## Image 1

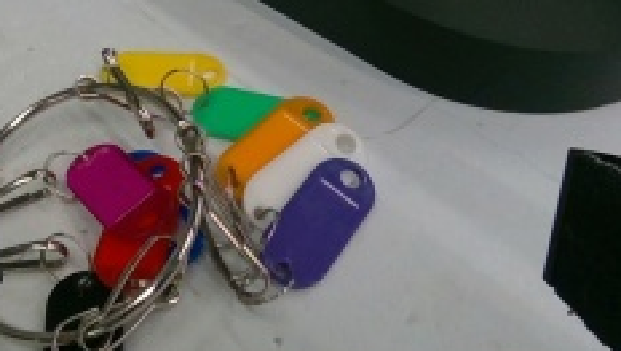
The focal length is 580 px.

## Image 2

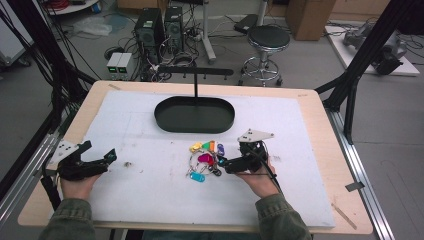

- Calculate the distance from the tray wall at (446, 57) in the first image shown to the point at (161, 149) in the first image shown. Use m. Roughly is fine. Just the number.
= 0.10
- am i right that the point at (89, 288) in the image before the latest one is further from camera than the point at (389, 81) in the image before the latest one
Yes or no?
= No.
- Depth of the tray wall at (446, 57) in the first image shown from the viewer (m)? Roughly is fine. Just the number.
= 0.21
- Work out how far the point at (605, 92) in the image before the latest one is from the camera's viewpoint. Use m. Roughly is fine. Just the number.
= 0.22
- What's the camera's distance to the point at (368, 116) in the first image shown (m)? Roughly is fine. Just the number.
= 0.21
